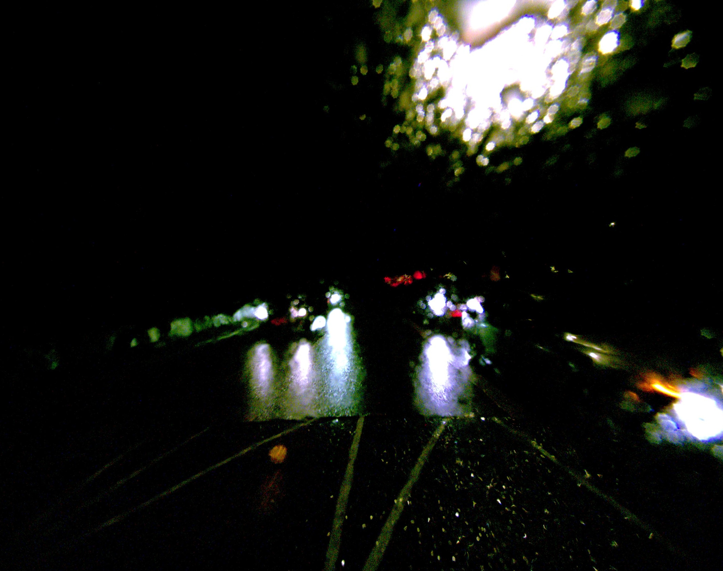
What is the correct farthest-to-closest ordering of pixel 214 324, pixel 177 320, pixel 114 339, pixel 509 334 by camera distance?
pixel 214 324
pixel 177 320
pixel 114 339
pixel 509 334

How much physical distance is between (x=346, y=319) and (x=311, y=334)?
385 centimetres

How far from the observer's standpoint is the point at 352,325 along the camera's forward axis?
10976 millimetres

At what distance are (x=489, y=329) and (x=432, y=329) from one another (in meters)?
4.82

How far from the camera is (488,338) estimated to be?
429cm

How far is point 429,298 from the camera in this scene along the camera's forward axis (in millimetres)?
9757

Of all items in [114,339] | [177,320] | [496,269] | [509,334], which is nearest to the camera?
[509,334]

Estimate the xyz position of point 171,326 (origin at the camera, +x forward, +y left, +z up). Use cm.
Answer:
(756, 569, -112)

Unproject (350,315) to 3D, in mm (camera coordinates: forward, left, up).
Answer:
(14544, 697, -1568)

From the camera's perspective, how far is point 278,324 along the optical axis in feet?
27.1

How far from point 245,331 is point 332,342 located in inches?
163

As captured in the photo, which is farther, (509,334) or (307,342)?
(307,342)

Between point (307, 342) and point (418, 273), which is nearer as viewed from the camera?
point (307, 342)

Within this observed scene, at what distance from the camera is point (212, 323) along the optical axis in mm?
9466

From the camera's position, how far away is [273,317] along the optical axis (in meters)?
8.24

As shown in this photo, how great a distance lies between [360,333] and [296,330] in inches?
90.5

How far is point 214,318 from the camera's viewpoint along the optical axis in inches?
383

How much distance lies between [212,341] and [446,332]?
24.7 feet

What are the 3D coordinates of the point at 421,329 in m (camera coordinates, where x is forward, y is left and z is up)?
(9.31, -2.16, -1.49)

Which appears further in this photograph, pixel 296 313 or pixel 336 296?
pixel 336 296

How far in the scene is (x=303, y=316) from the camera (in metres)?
8.69

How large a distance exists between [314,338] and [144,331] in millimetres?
4545

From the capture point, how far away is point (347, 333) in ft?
30.0
